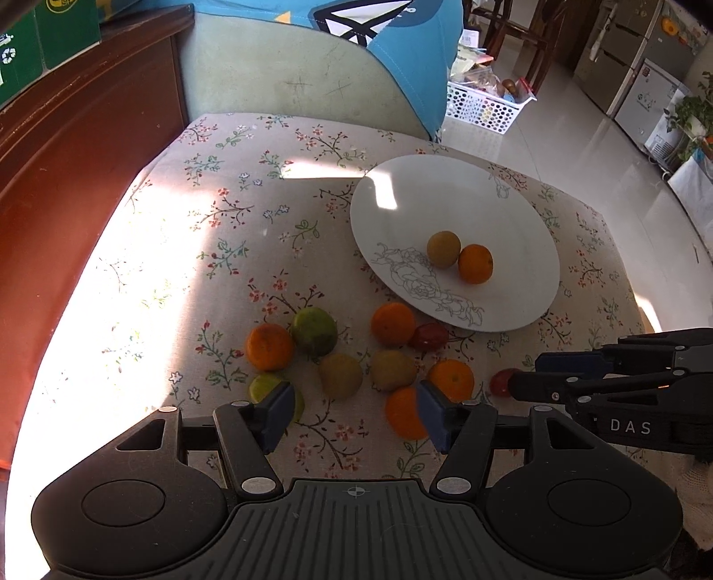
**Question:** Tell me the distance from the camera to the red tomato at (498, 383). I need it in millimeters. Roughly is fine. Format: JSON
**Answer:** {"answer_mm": 215}

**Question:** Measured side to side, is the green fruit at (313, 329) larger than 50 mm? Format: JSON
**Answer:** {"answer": false}

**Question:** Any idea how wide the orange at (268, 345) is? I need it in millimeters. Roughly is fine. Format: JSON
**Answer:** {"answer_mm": 31}

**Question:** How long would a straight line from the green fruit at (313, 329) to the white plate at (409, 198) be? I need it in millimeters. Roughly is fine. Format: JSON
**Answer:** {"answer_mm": 169}

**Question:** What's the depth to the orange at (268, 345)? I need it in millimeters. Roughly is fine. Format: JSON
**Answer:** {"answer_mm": 196}

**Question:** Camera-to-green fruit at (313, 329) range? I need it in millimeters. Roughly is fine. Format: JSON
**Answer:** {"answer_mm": 206}

